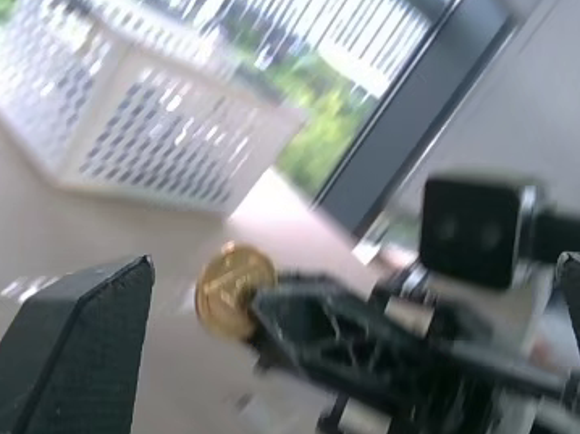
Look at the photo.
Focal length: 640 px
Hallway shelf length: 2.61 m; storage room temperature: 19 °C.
- Which is nearer in depth, point x=512, y=284 or point x=28, y=392?
- point x=28, y=392
- How far does point x=317, y=362 lie from the point of view of this shot?
- 20.1 cm
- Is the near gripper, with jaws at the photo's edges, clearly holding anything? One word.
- No
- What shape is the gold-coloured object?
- The gold-coloured object is round and looks like a disc.
- Does point x=239, y=158 appear deeper in the image than point x=94, y=154? (yes/no)
- yes
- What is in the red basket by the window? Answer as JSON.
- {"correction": "The basket by the window is white, not red."}
- Work out how far the coin at pixel x=233, y=289 is from the camera's viewpoint.
- 19.4 cm
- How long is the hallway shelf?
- The hallway shelf is 2.61 m long.
